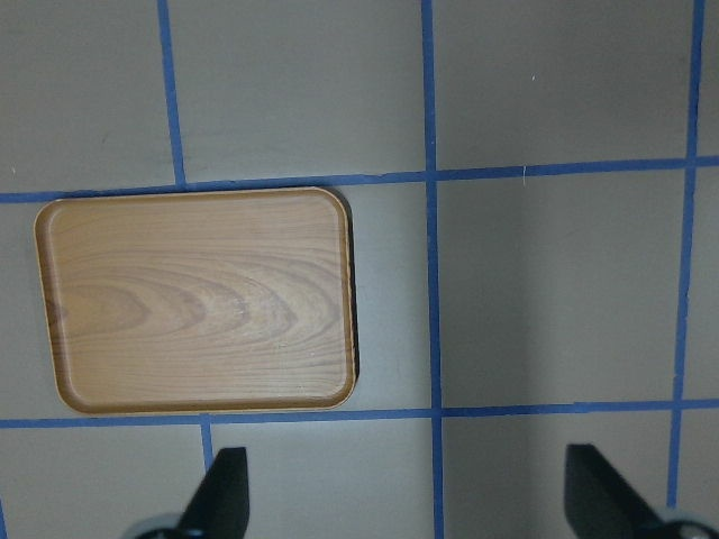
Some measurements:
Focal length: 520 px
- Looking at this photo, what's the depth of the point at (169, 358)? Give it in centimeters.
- 53.3 centimeters
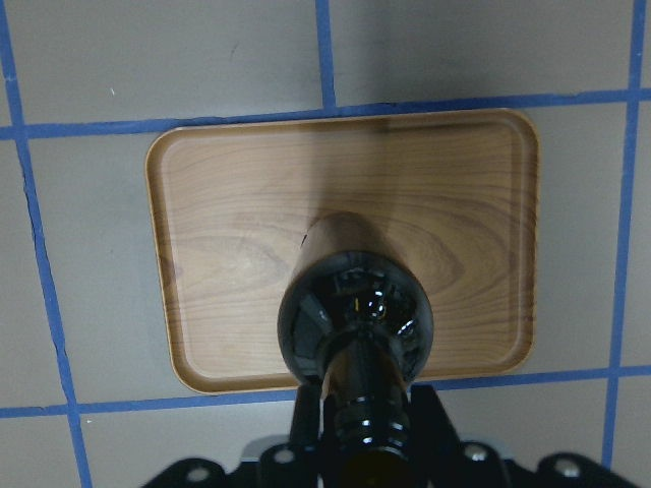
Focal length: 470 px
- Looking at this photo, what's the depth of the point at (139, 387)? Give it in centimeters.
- 41.3 centimeters
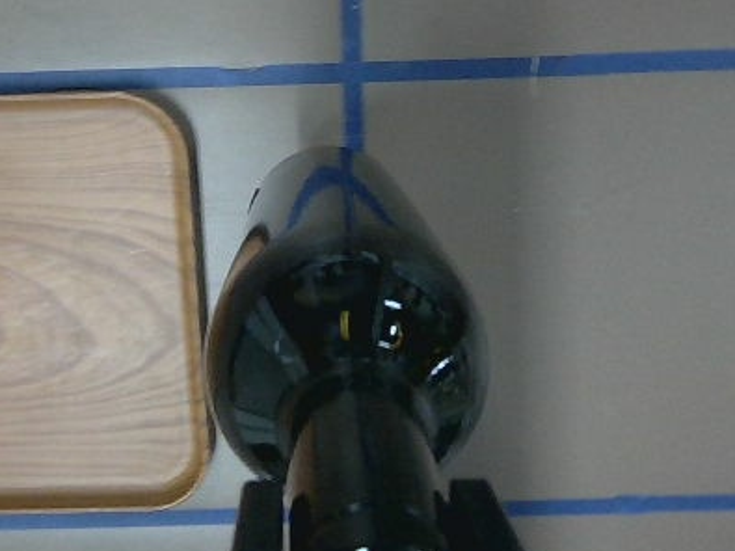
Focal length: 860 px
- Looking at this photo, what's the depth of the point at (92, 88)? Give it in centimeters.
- 40.7 centimeters
